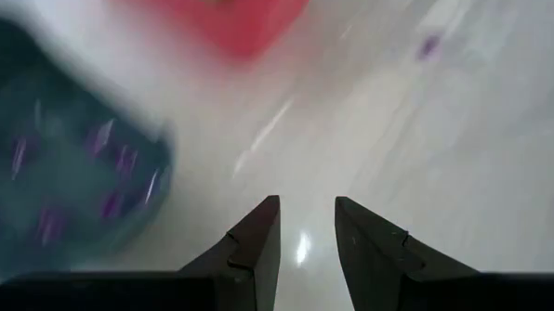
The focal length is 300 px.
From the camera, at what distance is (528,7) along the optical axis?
33.6 cm

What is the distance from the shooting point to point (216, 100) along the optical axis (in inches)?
9.40

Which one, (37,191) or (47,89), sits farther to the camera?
(47,89)

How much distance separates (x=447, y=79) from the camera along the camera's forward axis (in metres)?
0.285

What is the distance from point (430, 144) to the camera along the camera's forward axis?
25.9 cm

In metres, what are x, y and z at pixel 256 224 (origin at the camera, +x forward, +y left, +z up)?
(0.080, 0.006, -0.018)

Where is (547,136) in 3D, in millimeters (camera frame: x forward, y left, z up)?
(284, -262, 19)

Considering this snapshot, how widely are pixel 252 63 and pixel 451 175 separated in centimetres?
19.4

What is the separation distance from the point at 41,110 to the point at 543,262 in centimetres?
40.2

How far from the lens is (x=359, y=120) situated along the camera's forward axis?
0.836 ft

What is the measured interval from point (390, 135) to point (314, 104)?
0.071 metres

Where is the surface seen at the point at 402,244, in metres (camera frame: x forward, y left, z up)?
(0.069, -0.029, -0.021)

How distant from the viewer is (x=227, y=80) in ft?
0.806

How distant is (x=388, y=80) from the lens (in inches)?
10.75

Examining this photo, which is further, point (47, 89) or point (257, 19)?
point (257, 19)

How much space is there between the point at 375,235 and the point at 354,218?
1.1cm

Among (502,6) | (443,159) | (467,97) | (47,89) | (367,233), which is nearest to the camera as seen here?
(367,233)

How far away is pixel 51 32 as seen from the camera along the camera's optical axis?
0.763 ft

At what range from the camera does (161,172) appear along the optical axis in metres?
0.208

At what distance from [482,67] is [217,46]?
260mm

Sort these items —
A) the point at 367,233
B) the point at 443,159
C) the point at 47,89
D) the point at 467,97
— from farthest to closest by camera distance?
the point at 467,97 → the point at 443,159 → the point at 47,89 → the point at 367,233

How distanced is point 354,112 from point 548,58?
0.801ft

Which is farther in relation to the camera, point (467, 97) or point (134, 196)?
point (467, 97)
